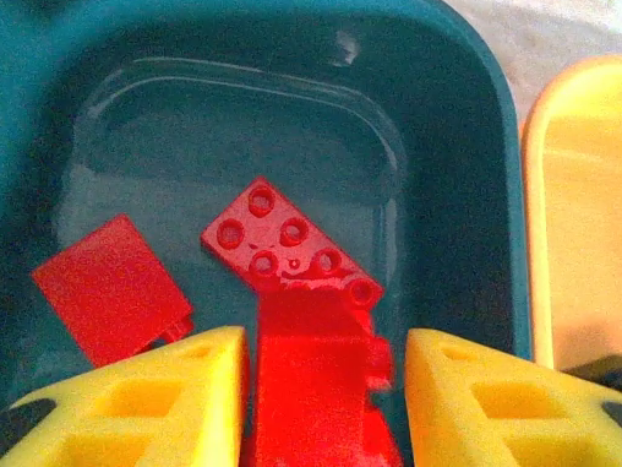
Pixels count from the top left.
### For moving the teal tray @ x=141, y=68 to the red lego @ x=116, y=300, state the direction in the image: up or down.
Down

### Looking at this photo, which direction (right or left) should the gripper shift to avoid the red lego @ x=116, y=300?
Right

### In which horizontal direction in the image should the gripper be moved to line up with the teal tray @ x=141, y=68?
Left

